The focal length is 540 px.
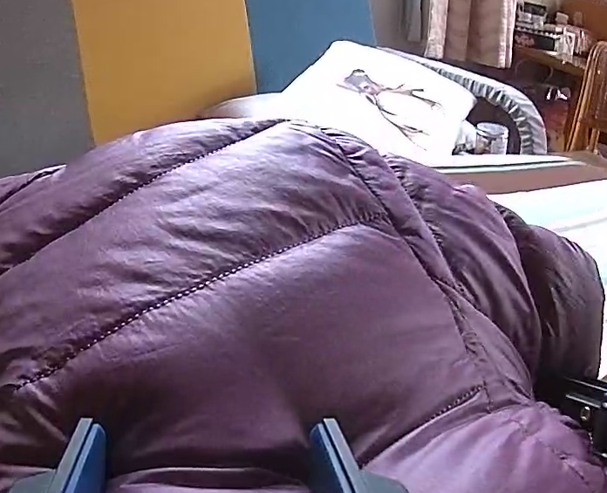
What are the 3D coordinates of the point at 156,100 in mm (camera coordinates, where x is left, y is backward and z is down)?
(303, -1089, -317)

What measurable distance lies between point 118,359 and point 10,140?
1002mm

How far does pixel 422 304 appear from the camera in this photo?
0.160 metres

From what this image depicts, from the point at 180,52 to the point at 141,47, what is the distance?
0.290ft

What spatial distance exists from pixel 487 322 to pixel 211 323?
0.313ft

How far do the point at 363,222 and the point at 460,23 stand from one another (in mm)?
1725

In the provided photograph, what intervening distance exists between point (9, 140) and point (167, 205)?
960 mm

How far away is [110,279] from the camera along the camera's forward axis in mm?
145

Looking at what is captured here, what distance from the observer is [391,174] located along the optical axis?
0.648ft

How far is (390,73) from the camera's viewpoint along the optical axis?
0.997 meters

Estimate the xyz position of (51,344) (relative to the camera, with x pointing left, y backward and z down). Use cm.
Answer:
(6.8, -13.3, 2.6)

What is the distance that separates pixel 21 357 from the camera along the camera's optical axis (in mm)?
132

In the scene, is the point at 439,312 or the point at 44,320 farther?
the point at 439,312

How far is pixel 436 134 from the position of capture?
0.921m

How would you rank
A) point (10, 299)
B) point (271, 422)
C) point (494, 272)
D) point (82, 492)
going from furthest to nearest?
point (494, 272)
point (10, 299)
point (271, 422)
point (82, 492)

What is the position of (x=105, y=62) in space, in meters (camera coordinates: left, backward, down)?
(0.393, -1.010, -0.390)

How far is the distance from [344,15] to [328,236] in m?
1.295

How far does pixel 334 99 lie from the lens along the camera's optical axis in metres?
0.879

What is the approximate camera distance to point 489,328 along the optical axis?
0.172 metres

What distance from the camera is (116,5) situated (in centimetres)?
99.5

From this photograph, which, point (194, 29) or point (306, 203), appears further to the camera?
point (194, 29)

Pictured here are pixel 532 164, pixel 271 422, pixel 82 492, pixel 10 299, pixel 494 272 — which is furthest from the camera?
pixel 532 164

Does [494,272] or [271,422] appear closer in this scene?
[271,422]
